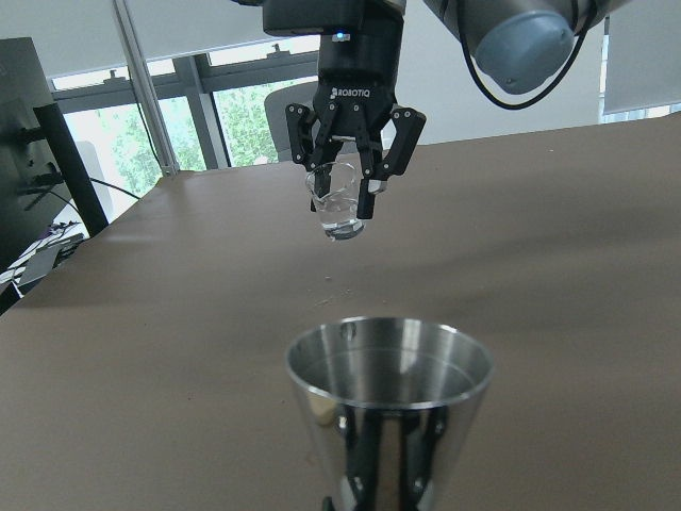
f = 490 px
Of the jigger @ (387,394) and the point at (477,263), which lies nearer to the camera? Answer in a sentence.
It looks like the jigger @ (387,394) is nearer.
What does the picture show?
A black robot gripper holds a small clear beaker above a brown table, with a shiny metal cup in the foreground.
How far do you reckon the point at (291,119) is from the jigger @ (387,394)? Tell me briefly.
Straight line: 39.7 cm.
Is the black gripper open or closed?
Closed around a clear beaker.
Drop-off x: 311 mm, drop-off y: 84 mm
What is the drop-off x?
The drop-off x is 311 mm.
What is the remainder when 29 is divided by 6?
The remainder is 5.
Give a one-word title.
Robotics
